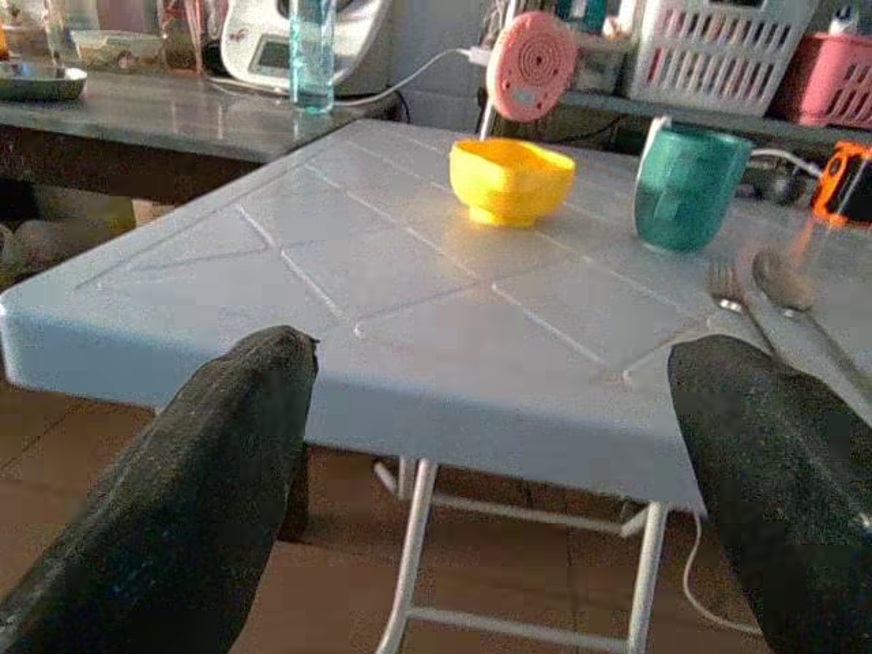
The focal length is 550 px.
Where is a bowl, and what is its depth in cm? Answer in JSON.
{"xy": [508, 177], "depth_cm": 40.8}
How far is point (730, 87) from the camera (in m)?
0.823
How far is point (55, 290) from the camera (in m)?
0.273
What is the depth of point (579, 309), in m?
0.339
